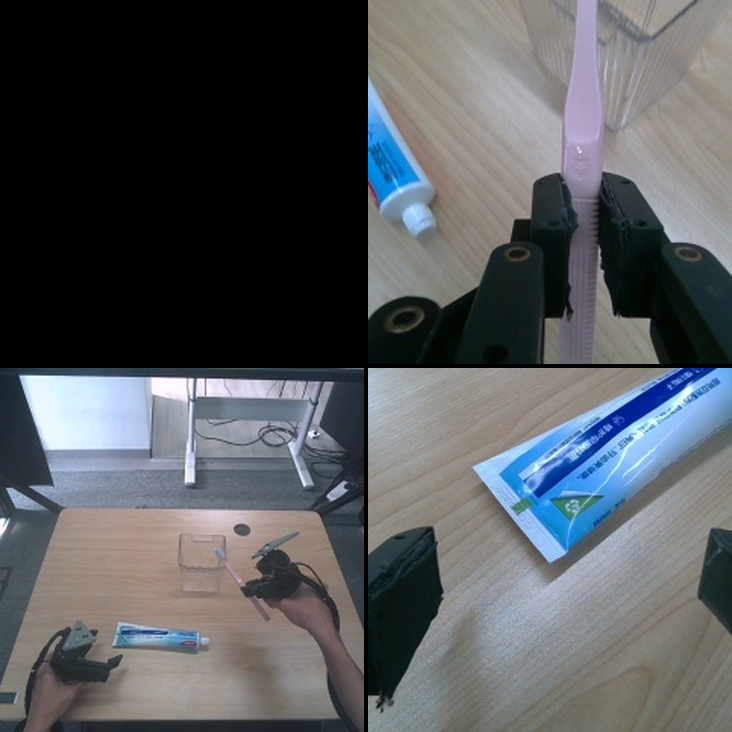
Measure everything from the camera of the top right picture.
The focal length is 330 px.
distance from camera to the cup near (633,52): 151 millimetres
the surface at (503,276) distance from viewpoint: 65 millimetres
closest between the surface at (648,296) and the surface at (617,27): The surface at (648,296)
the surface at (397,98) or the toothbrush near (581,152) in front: The toothbrush near (581,152)
